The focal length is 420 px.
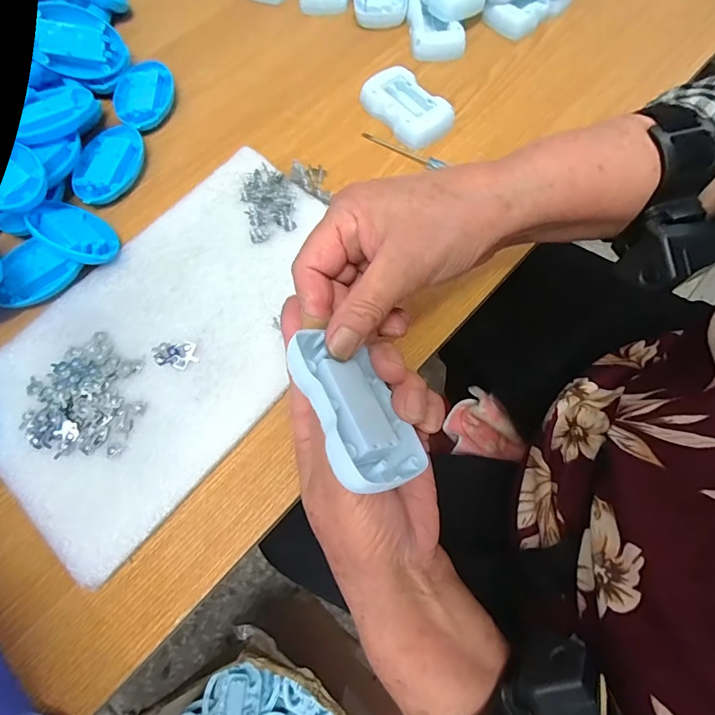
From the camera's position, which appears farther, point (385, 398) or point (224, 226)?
point (224, 226)

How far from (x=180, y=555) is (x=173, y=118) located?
39.5cm

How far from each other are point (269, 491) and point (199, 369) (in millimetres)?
101

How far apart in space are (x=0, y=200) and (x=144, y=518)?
262mm

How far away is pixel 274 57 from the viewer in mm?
449

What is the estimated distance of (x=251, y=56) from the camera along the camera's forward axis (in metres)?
0.45

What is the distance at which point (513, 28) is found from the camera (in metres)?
0.42

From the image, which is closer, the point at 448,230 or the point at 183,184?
the point at 448,230

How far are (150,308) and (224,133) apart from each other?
0.20 metres

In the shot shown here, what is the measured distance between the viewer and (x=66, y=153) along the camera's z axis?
1.198 feet

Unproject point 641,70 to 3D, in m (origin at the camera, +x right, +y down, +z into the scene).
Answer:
(0.283, -0.286, 0.415)

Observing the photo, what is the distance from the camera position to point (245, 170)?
36.5 cm

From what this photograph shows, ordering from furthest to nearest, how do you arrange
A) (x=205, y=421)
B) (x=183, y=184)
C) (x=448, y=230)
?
1. (x=183, y=184)
2. (x=205, y=421)
3. (x=448, y=230)

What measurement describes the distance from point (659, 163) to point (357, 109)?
28.7 cm

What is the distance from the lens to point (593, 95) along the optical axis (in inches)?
15.79

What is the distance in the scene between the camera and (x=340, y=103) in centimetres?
41.6

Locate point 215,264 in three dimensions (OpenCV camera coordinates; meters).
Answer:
(-0.114, -0.074, 0.333)

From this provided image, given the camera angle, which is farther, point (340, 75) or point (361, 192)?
point (340, 75)

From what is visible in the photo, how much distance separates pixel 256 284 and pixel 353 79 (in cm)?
26.2

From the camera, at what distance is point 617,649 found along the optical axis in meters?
0.21

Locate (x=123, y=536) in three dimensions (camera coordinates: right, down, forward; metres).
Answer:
(-0.148, 0.113, 0.263)

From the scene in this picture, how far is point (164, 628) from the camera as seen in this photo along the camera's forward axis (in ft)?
0.82

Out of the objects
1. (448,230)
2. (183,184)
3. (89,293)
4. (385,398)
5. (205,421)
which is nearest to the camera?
(448,230)
